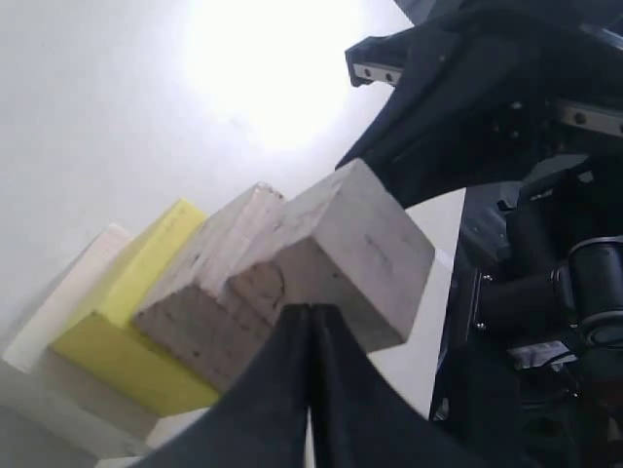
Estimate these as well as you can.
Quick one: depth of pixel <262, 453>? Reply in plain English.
Around 6.0cm.
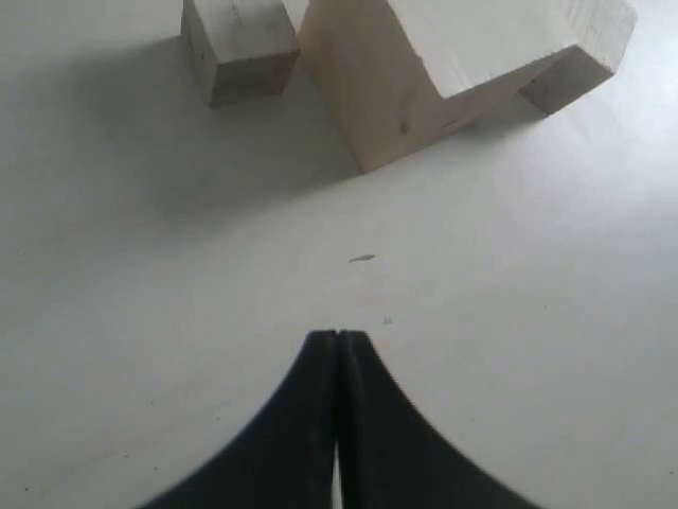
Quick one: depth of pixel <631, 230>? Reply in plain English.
Around 31.3cm.
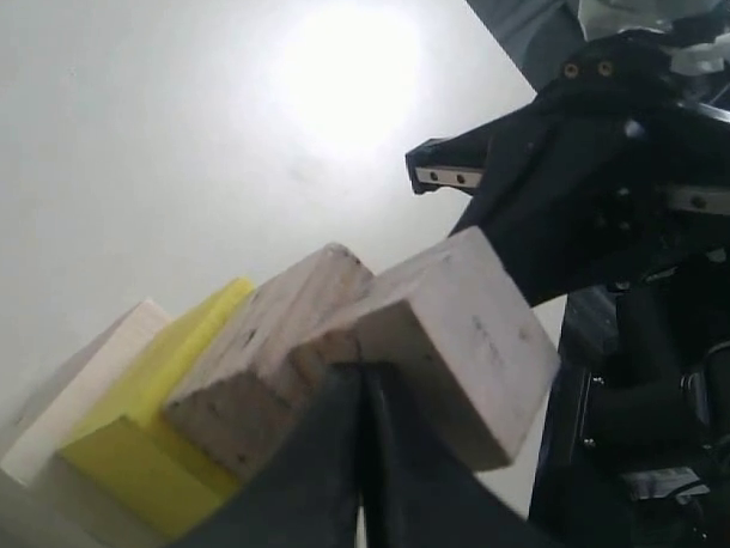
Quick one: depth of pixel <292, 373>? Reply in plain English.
Around 13.0cm.
